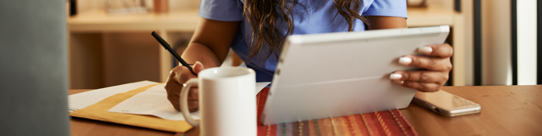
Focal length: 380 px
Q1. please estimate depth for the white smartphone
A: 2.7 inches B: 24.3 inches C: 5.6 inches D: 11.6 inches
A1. B

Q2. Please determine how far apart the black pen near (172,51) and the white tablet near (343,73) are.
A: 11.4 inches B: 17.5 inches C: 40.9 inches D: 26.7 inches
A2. A

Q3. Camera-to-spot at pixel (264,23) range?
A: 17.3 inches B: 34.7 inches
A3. B

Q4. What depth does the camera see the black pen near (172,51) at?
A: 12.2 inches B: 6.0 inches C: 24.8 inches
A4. C

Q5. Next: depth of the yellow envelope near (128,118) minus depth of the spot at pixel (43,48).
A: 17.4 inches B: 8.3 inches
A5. B

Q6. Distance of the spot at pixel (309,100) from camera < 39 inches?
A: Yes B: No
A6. A

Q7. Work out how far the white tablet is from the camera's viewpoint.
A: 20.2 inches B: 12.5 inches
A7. A

